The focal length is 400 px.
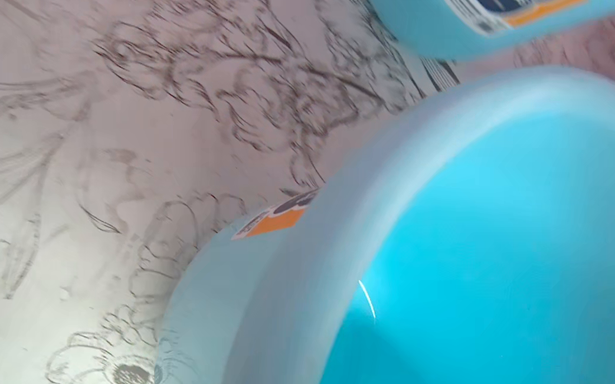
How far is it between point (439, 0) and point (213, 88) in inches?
6.53

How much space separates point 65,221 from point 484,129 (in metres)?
0.235

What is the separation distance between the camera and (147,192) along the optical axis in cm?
25.3

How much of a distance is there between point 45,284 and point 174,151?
0.367 ft

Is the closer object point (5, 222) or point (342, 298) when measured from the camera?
point (342, 298)

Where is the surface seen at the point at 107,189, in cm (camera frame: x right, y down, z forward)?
(-13.0, -0.2, 24.0)

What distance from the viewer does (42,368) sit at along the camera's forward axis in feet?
0.711

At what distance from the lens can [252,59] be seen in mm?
296

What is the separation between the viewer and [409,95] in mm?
366

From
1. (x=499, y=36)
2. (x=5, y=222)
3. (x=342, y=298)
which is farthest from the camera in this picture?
(x=499, y=36)

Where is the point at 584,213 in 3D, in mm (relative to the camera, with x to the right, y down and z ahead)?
(84, 6, 137)

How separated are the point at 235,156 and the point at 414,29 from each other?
0.169 metres

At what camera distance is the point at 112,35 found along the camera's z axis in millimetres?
247

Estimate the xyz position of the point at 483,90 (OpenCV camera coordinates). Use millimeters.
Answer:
(35, -19, 88)

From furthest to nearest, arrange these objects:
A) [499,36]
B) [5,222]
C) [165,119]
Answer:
[499,36]
[165,119]
[5,222]

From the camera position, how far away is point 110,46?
246 mm

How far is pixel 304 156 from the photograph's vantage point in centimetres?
31.2

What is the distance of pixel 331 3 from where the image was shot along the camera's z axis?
1.093 ft

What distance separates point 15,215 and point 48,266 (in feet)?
0.115

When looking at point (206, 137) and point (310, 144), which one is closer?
point (206, 137)

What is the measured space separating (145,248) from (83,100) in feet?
0.321

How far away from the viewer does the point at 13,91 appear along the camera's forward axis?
21.7 centimetres

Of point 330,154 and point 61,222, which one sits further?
point 330,154
